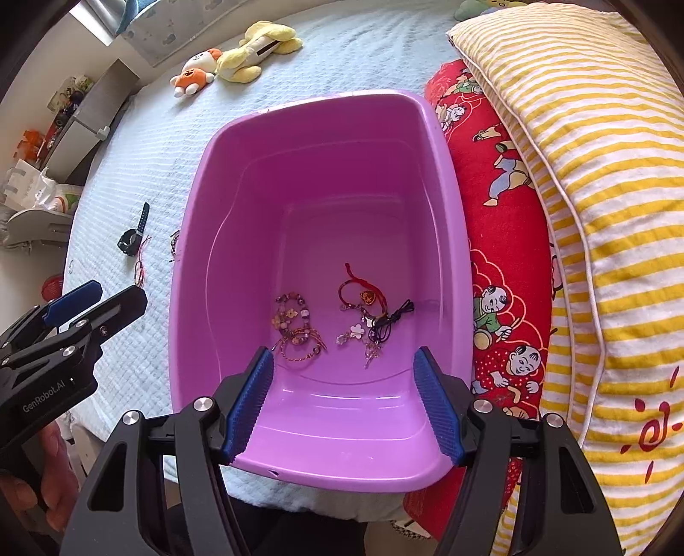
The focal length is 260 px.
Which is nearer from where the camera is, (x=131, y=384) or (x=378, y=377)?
(x=378, y=377)

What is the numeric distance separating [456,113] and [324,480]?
0.352 meters

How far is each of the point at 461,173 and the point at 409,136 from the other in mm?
86

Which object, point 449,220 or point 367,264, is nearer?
point 449,220

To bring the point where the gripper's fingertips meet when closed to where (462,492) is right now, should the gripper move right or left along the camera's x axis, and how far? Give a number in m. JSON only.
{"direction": "right", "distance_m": 0.030}

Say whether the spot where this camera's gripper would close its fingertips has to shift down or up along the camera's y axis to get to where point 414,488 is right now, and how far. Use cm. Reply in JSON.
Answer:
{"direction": "down", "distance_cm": 10.5}

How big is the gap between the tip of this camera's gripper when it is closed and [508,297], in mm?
115

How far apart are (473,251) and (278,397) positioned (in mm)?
315

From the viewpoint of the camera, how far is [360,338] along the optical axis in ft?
1.157

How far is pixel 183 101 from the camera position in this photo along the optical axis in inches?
21.74

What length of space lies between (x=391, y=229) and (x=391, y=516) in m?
0.452

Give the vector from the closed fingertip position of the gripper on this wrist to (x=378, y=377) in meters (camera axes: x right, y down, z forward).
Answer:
(0.047, 0.079, 0.213)

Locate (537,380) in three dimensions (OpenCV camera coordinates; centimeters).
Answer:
(12.1, 5.5, 12.5)

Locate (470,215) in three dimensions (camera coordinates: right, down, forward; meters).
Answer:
(0.100, -0.060, 0.184)

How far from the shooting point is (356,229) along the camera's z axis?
0.381m

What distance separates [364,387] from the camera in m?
0.345

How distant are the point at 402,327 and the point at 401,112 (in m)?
0.263

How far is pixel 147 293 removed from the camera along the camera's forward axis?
445 millimetres

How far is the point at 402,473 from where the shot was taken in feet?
0.513

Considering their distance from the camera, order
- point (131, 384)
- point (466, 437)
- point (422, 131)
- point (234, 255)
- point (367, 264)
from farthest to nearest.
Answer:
point (131, 384)
point (367, 264)
point (234, 255)
point (422, 131)
point (466, 437)

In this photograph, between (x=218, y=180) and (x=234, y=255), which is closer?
(x=218, y=180)

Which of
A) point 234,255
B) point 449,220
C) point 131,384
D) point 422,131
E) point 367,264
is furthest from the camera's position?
point 131,384

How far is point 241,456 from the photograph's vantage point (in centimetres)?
17.8

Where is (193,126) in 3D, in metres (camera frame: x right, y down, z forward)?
(-0.394, -0.435, 0.506)

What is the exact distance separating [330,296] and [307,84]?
0.488 m

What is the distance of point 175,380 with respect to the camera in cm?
19.8

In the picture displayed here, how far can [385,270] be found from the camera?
362 mm
